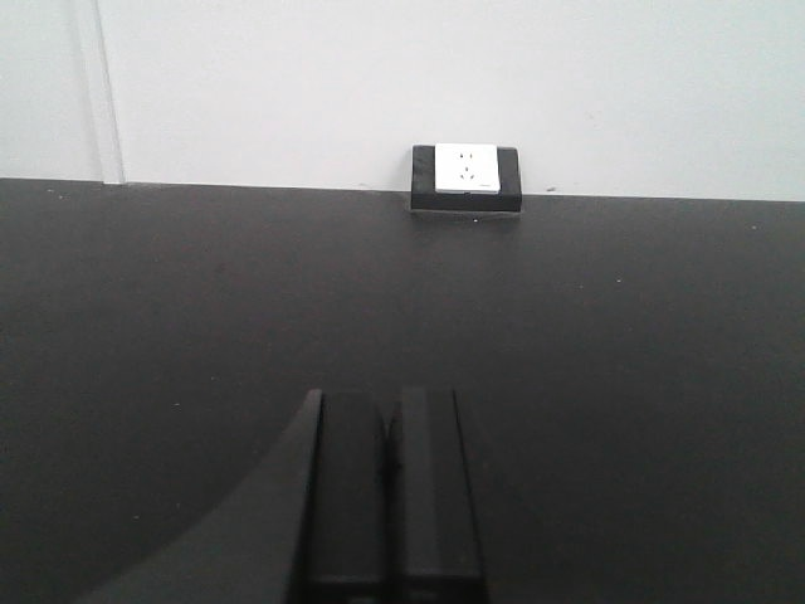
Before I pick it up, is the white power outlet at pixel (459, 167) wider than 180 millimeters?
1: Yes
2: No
2
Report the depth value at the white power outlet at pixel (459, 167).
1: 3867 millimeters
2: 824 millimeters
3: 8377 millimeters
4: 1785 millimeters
2
